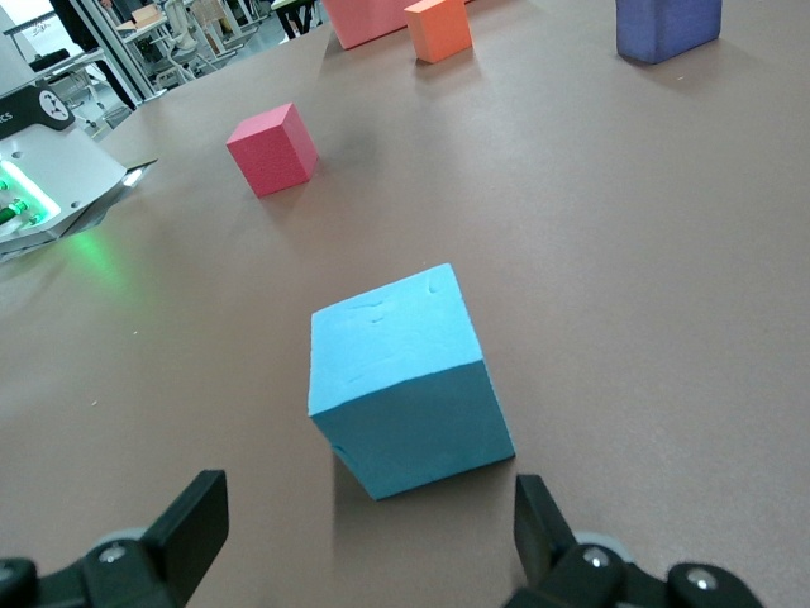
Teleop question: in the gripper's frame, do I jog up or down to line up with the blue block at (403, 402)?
up
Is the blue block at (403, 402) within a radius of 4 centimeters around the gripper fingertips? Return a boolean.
true
